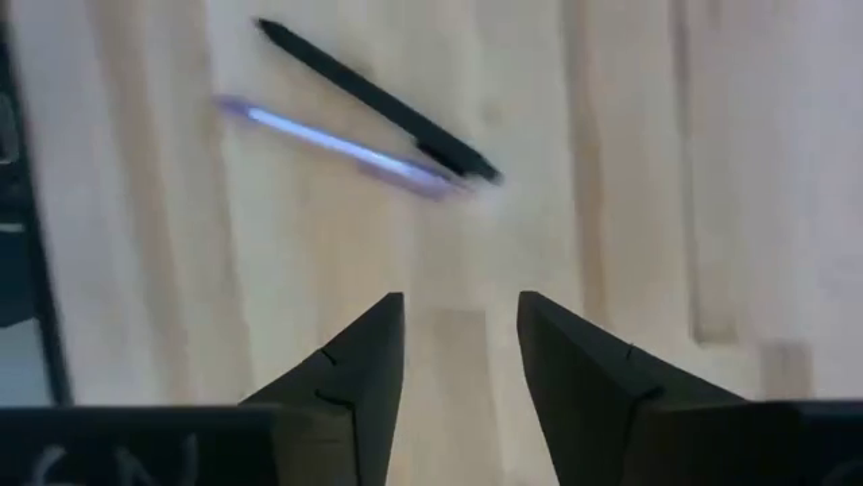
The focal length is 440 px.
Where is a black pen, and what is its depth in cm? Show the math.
Pixel: (378, 100)
Edges: (256, 23), (497, 183)
Span in pixels = sqrt((497 - 256)^2 + (183 - 23)^2) = 289 px
Physical span ≈ 14.8 cm
Distance = focal length * physical span / span in pixels = 440 * 14.8 / 289 = 22.5 cm
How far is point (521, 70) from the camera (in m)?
0.197
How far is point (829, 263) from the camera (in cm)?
17.4
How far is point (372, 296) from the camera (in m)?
0.230
